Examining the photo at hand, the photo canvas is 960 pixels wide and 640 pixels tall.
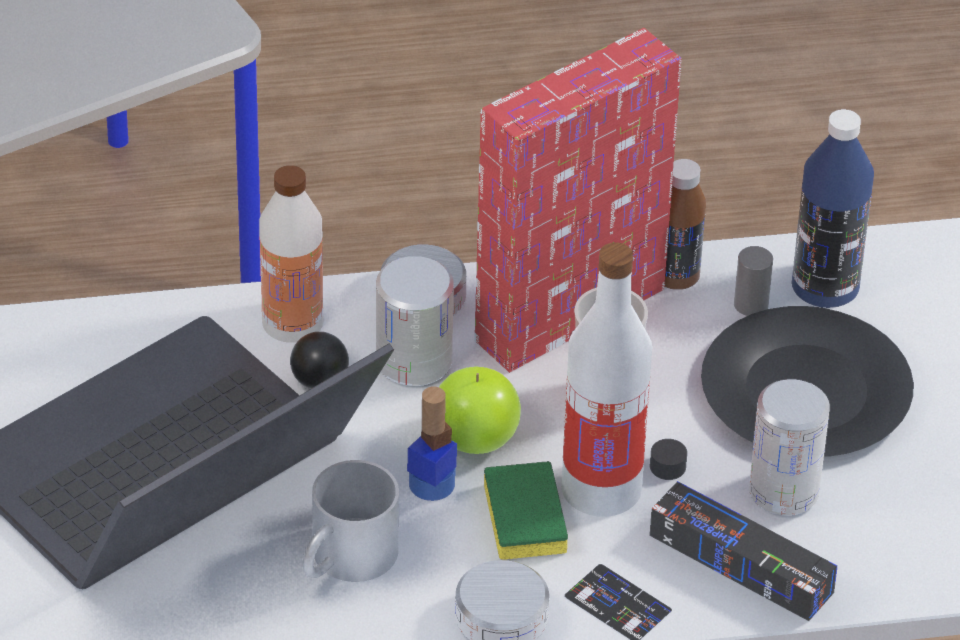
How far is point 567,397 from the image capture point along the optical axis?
3.450 m

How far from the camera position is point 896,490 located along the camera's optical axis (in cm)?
355.1

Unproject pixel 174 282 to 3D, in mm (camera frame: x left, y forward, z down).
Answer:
(403, 4972, -49)

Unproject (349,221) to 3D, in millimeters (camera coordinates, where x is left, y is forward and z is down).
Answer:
(175, 5064, -132)

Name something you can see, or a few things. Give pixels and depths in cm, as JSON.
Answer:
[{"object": "can", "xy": [501, 602], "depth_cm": 339.4}]

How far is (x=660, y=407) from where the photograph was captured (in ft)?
11.885

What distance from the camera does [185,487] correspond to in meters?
3.354

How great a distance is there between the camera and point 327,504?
11.406 ft

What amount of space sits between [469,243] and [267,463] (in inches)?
62.33

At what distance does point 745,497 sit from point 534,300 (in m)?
0.278

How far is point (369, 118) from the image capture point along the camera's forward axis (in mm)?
5214

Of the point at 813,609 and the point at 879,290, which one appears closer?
the point at 813,609

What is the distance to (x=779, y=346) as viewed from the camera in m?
3.679

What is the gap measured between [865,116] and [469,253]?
0.621 m

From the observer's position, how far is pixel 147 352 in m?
3.645

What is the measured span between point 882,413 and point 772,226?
148.2 cm

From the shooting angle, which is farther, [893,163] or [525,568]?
[893,163]
